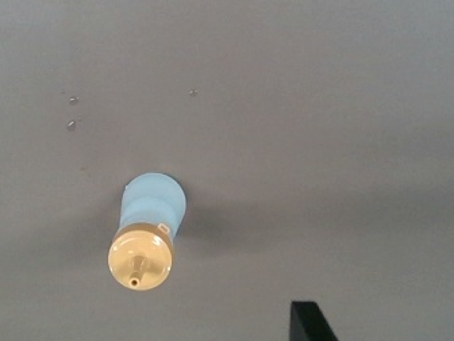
How far must I push the gripper forward so the fingertips line up with the sauce at <143, 237>?

approximately 25.3 cm

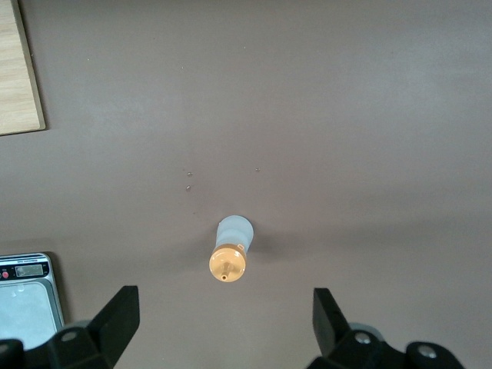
How far must I push the gripper forward so the fingertips line up with the bottle at <230, 257>?

approximately 25.2 cm

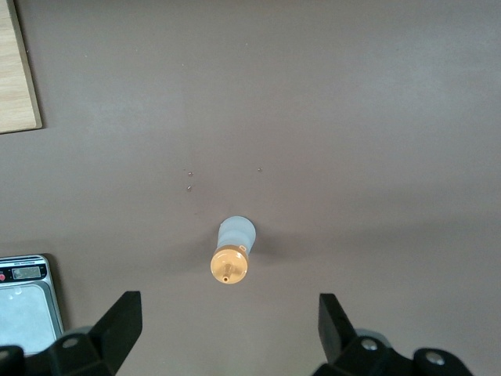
How far must I push the gripper forward so the fingertips line up with the bottle at <233, 251>?

approximately 25.5 cm

